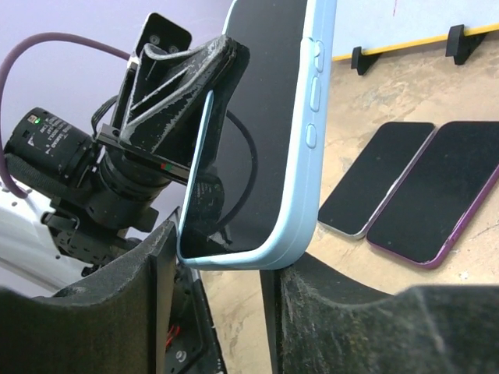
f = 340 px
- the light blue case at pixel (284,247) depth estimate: 9 centimetres
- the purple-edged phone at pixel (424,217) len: 14 centimetres
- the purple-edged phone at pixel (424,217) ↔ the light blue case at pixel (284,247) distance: 25 centimetres
